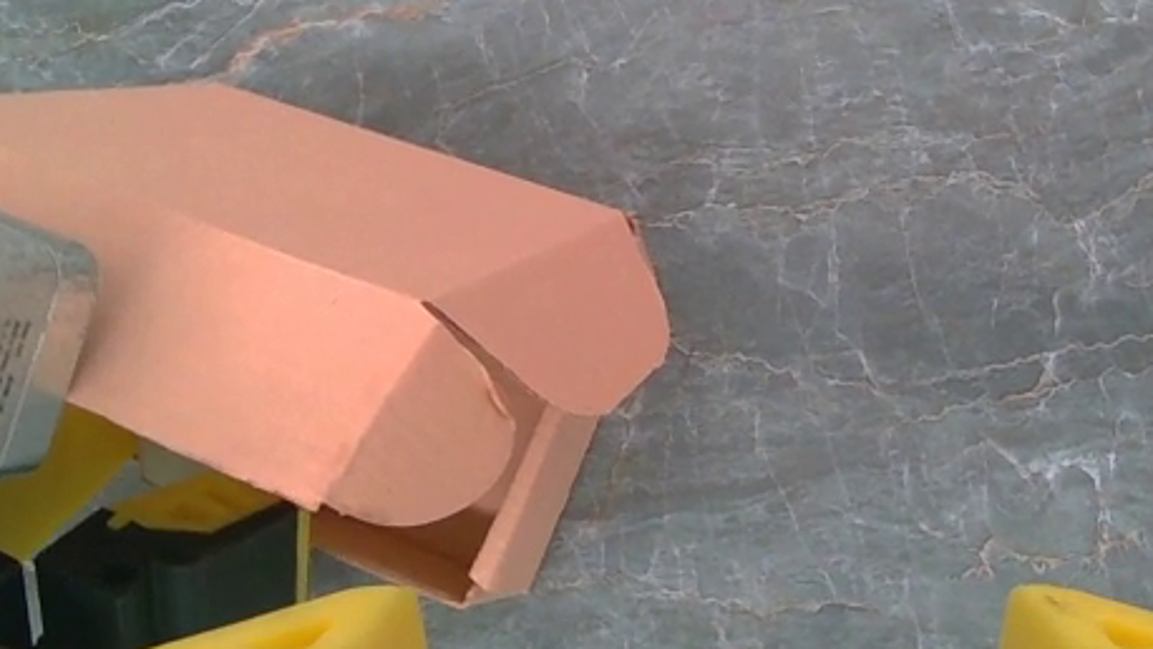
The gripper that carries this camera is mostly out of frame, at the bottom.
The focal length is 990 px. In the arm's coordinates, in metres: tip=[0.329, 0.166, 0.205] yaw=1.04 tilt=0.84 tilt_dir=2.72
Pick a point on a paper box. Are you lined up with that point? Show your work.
Paper box: pixel (386, 330)
Where the gripper would land, going straight down: (795, 645)
Offset right in the image ≈ -0.065 m
Offset up in the image ≈ 0.052 m
Image right, in the arm's axes = (cos(yaw), sin(yaw)) = (cos(1.04), sin(1.04)) = (0.506, 0.862)
Image up, in the arm's axes = (-sin(yaw), cos(yaw)) = (-0.862, 0.506)
Move = offset right × image right + offset up × image up = -0.065 × (0.506, 0.862) + 0.052 × (-0.862, 0.506) = (-0.078, -0.030) m
Target = tip + move = (0.329, 0.166) + (-0.078, -0.030) = (0.251, 0.136) m
Distance to move = √((-0.078)² + (-0.030)²) = 0.084 m
Lined up (within 0.02 m)? 0.084 ≥ 0.02, so no
